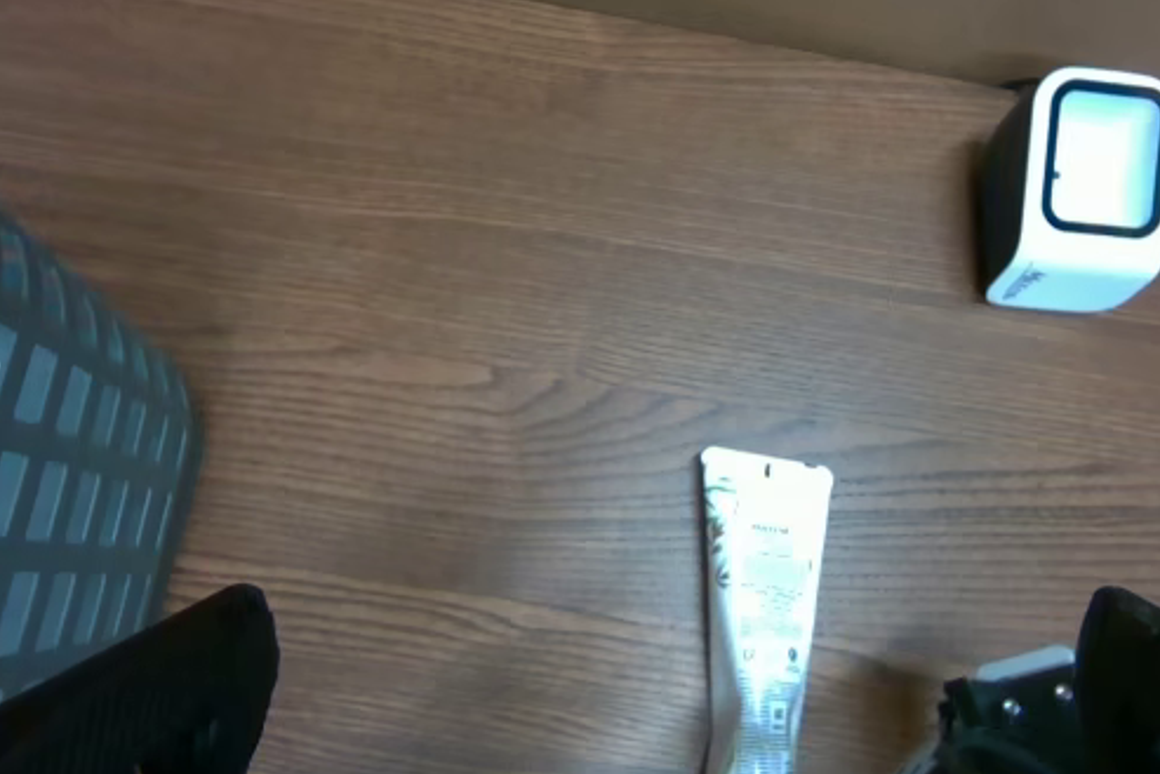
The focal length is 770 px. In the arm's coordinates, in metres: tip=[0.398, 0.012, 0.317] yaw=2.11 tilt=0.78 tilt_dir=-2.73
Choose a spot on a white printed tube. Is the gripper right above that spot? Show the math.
White printed tube: at (763, 490)
Spot straight below the gripper: (584, 612)
Gap right in the picture ≈ 0.095 m
Gap up in the picture ≈ 0.065 m
Picture right, in the arm's axes = (cos(yaw), sin(yaw)) = (cos(2.11), sin(2.11)) = (-0.513, 0.858)
Picture up, in the arm's axes = (-sin(yaw), cos(yaw)) = (-0.858, -0.513)
Move = gap right · picture right + gap up · picture up = 0.095 · (-0.513, 0.858) + 0.065 · (-0.858, -0.513) = (-0.105, 0.048) m
Target = tip + move = (0.398, 0.012) + (-0.105, 0.048) = (0.293, 0.060) m
Distance to move = √((-0.105)² + 0.048²) = 0.115 m
Lined up (within 0.02 m)? 0.115 ≥ 0.02, so no
